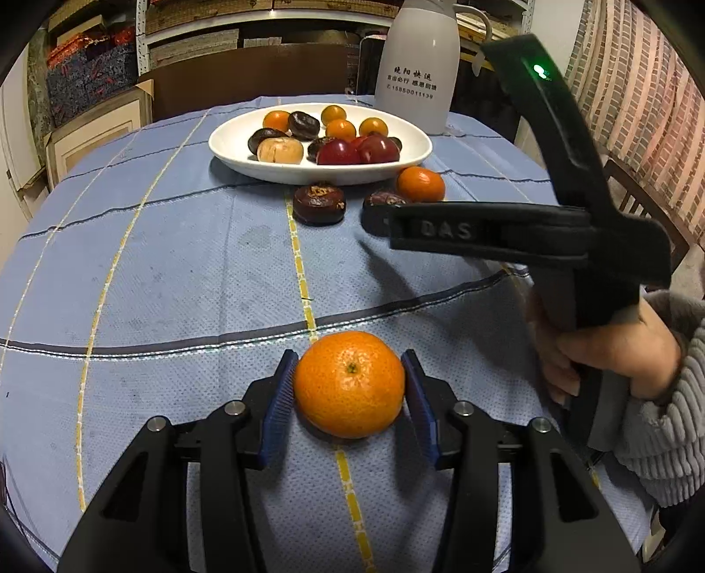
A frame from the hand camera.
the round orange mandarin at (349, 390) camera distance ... 4 inches.
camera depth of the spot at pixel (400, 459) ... 4 inches.
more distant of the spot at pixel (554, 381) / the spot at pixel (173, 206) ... The spot at pixel (173, 206).
